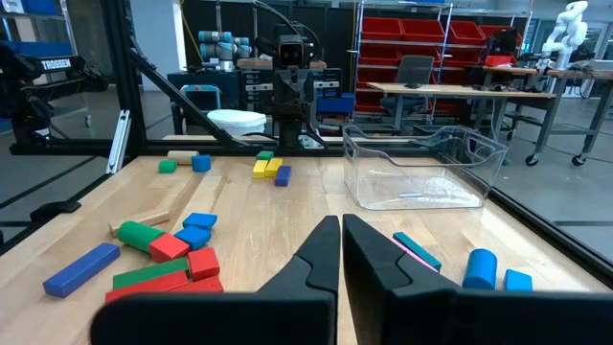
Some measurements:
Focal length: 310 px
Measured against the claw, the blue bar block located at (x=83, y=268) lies left.
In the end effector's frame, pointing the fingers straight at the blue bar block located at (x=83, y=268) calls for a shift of 260 millimeters left and 162 millimeters down.
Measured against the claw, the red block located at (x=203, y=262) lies left.
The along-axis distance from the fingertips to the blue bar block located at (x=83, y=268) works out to 185 millimeters.
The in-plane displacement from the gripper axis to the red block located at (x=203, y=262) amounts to 130 millimeters left and 160 millimeters down.
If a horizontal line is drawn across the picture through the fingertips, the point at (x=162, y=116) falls above it.
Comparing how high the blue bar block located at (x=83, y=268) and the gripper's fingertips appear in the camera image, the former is lower.
